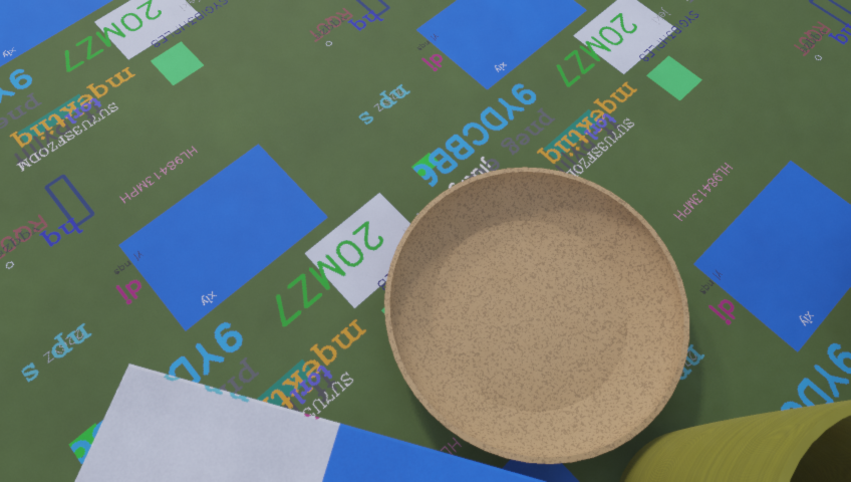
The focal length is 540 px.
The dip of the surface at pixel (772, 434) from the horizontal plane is 90°.
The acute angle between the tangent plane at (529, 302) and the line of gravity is 90°.
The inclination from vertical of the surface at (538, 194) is 55°.
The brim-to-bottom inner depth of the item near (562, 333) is 0.016 m.
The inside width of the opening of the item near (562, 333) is 0.130 m.
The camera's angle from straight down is 22°.
